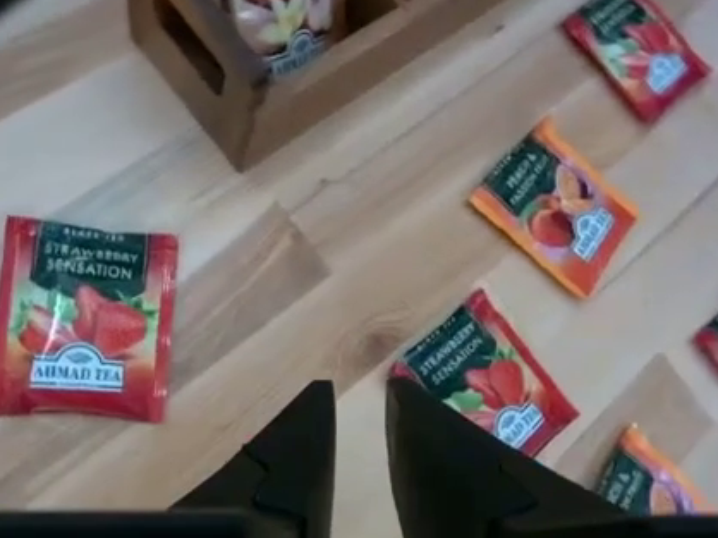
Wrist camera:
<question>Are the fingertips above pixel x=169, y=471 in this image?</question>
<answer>yes</answer>
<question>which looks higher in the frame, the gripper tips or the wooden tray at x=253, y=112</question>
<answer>the wooden tray at x=253, y=112</answer>
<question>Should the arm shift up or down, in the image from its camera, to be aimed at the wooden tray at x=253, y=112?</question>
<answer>up</answer>
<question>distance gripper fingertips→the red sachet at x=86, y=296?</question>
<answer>14.4 centimetres</answer>
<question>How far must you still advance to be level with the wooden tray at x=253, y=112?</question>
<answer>11.3 centimetres</answer>
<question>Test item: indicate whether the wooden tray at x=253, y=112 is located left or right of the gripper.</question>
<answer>left</answer>
